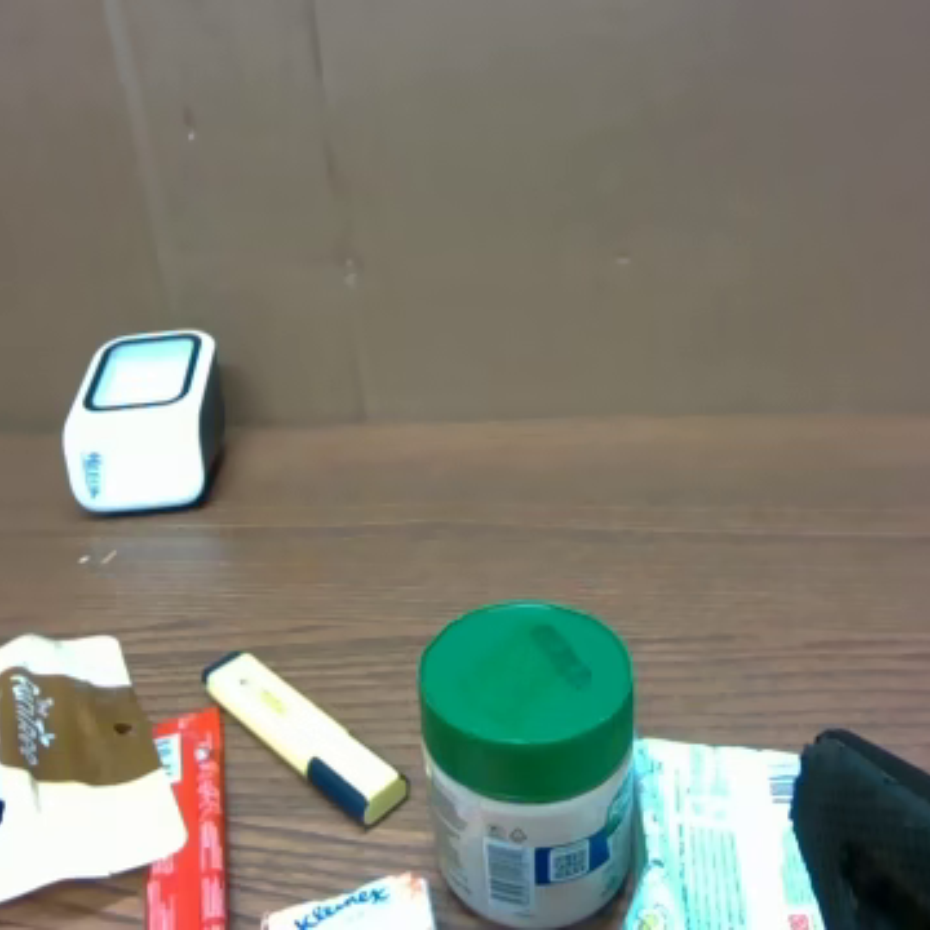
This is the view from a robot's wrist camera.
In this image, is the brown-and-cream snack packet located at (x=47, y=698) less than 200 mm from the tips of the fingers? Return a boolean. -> False
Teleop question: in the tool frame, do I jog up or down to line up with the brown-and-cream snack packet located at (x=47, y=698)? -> It's down in the gripper's frame.
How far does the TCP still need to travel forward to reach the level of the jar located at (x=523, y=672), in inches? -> 5.1 in ahead.
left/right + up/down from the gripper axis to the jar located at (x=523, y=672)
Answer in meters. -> The gripper should go 0.037 m to the right and 0.091 m down.
